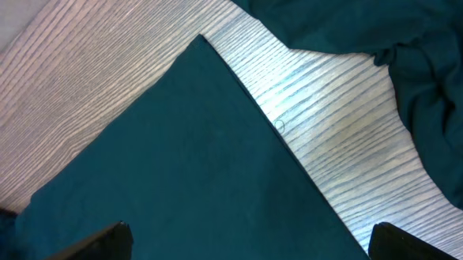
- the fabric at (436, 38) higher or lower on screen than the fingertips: higher
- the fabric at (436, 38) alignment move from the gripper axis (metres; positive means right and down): 0.159, -0.061
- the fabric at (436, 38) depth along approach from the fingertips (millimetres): 165
